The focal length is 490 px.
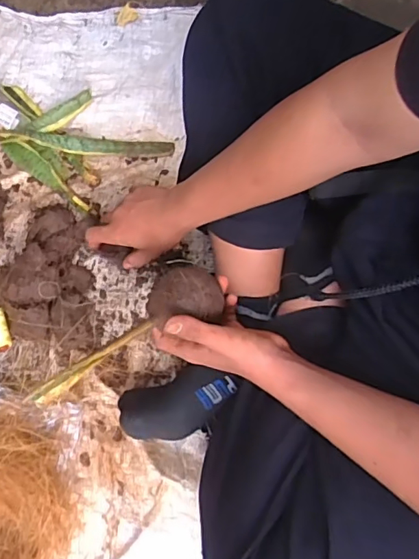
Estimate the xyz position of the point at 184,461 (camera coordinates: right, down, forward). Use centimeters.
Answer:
(-3.6, 21.0, 64.7)

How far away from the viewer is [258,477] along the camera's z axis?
1.658 feet

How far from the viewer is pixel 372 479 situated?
468 mm

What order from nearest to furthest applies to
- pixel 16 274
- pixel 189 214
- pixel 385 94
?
pixel 385 94 < pixel 189 214 < pixel 16 274

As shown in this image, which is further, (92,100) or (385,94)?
(92,100)

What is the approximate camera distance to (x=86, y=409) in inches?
25.11

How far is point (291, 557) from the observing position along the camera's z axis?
0.449 m

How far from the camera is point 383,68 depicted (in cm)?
34.3

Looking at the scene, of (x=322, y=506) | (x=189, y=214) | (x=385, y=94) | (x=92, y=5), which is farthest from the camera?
(x=92, y=5)

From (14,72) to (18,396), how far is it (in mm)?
498

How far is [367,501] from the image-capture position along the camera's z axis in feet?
1.522

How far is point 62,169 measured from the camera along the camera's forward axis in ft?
2.309

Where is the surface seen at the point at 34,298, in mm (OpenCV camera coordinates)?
(-230, 22, 632)

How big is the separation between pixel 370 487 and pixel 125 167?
1.600 ft

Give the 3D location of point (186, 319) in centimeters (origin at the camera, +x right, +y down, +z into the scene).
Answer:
(-2.4, 3.3, 47.1)

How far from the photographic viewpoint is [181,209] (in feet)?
1.781

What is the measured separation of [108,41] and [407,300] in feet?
1.992

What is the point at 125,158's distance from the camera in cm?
71.1

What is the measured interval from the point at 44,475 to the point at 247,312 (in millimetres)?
285

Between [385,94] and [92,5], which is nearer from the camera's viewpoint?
[385,94]

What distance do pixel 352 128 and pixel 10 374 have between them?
0.509 metres

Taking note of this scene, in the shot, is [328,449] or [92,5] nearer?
[328,449]

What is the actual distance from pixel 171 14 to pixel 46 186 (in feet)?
1.237
